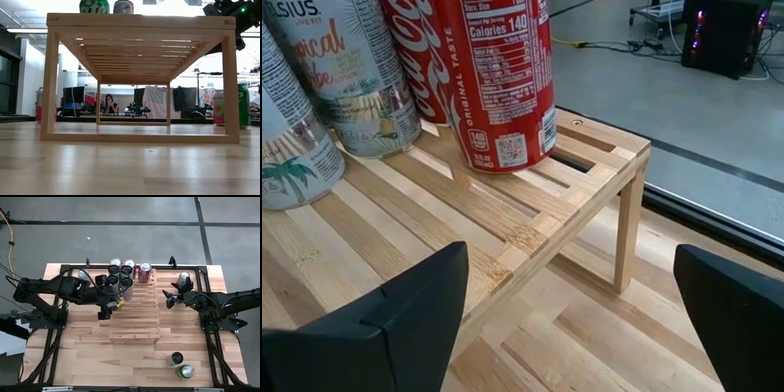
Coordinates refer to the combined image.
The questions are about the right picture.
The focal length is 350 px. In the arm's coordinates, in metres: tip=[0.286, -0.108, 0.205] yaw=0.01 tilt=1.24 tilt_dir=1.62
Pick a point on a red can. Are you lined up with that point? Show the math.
Red can: pixel (497, 75)
Going straight down, the gripper lands at: (587, 342)
Error right in the picture ≈ -0.033 m
Error up in the picture ≈ 0.100 m
Picture right, in the arm's axes = (cos(yaw), sin(yaw)) = (cos(0.01), sin(0.01)) = (1.000, 0.010)
Picture up, in the arm's axes = (-sin(yaw), cos(yaw)) = (-0.010, 1.000)
Move = error right · picture right + error up · picture up = -0.033 · (1.000, 0.010) + 0.100 · (-0.010, 1.000) = (-0.034, 0.100) m
New position = tip + move = (0.286, -0.108) + (-0.034, 0.100) = (0.252, -0.008) m
Length of the move = √((-0.034)² + 0.100²) = 0.106 m
Lined up (within 0.02 m)? 0.106 ≥ 0.02, so no
